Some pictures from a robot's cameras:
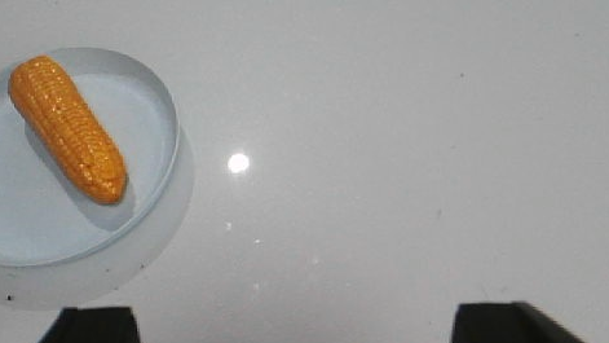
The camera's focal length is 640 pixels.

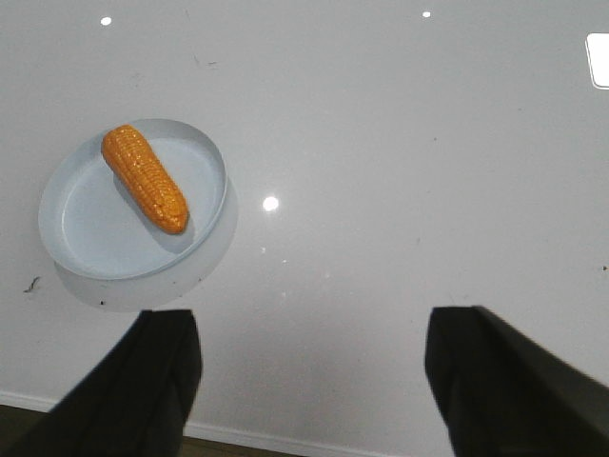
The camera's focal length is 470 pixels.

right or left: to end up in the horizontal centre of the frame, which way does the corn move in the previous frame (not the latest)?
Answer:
Right.
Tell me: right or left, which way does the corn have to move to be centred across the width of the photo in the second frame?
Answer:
Right.
